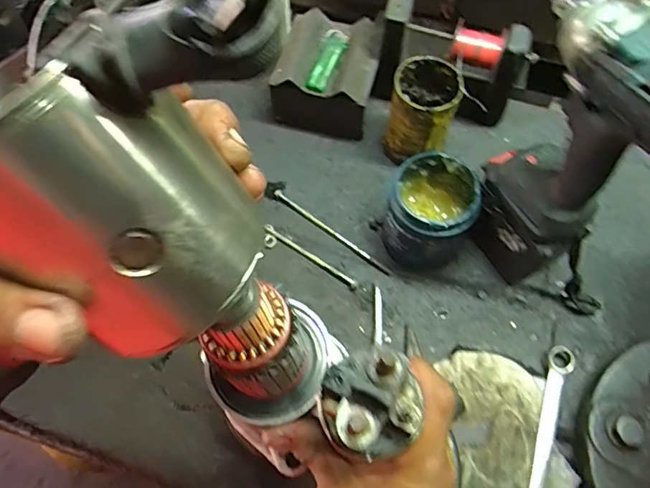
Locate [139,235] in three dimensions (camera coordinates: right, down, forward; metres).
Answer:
(-0.054, -0.002, 0.144)

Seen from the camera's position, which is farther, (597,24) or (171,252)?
(597,24)

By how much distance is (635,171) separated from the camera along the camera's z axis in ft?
2.083

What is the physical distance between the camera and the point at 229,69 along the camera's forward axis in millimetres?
123

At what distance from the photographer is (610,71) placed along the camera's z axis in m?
0.330

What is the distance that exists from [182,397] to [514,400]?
33.7 centimetres

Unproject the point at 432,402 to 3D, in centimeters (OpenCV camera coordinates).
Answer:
(6.1, 9.0, 28.0)

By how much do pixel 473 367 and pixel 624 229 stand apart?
0.266 metres

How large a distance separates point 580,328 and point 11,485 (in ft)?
4.615

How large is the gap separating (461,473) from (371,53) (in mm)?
475

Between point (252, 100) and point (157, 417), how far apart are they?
0.421 meters

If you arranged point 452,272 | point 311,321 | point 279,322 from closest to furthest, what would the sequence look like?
point 279,322 < point 311,321 < point 452,272

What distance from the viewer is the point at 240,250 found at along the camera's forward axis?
0.564 ft

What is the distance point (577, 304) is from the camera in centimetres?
54.6

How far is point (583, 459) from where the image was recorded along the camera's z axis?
45.6 centimetres

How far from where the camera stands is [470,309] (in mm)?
551

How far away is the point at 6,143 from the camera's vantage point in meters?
0.120

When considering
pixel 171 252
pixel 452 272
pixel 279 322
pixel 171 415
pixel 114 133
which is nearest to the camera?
pixel 114 133

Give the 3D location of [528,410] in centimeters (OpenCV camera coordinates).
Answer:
(20.0, 16.4, 48.5)

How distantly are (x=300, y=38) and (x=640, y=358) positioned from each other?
514 millimetres

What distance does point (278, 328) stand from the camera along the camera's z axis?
0.815 ft

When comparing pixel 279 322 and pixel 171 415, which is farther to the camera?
pixel 171 415
